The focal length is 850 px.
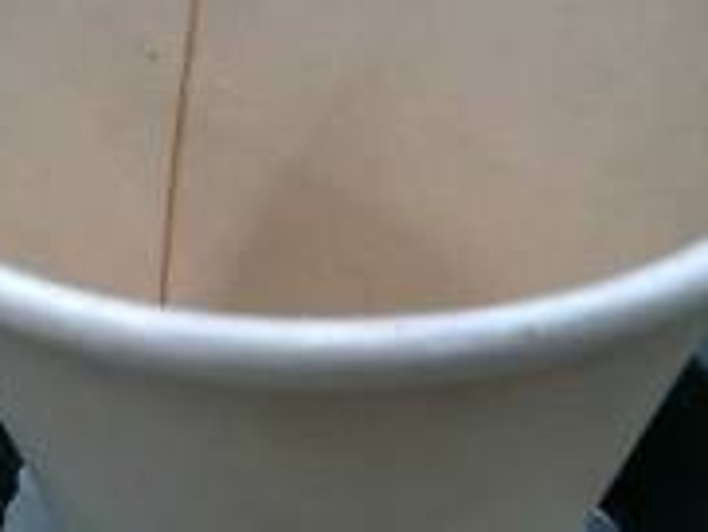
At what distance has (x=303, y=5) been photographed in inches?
3.87

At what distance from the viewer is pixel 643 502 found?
0.291 feet

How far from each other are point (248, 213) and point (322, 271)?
0.053 ft

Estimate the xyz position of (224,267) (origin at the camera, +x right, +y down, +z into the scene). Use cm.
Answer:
(-2.0, 0.0, 13.0)

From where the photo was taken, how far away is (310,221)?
125mm

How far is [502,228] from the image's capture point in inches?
4.20

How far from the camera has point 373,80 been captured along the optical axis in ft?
0.345

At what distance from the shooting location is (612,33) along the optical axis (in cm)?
8.7

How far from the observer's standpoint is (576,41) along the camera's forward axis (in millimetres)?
90

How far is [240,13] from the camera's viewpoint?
98 mm

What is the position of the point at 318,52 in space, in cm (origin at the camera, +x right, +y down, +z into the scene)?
(-0.5, -2.6, 10.3)

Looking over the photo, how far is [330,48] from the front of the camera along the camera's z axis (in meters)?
0.103

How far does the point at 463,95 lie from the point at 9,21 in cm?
5.1

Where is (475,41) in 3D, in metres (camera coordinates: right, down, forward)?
(0.013, -0.025, 0.096)

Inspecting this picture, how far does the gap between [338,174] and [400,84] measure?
1.9 centimetres

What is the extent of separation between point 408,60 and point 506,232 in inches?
0.94

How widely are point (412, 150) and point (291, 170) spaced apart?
0.059ft
